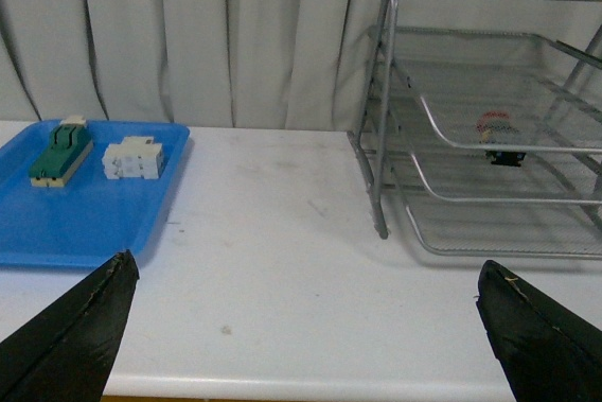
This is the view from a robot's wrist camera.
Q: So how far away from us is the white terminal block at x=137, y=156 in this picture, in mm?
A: approximately 590 mm
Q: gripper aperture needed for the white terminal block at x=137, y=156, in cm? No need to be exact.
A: approximately 8 cm
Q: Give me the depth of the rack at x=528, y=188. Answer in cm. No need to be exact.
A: approximately 59 cm
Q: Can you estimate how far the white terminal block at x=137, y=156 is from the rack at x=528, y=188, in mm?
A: approximately 548 mm
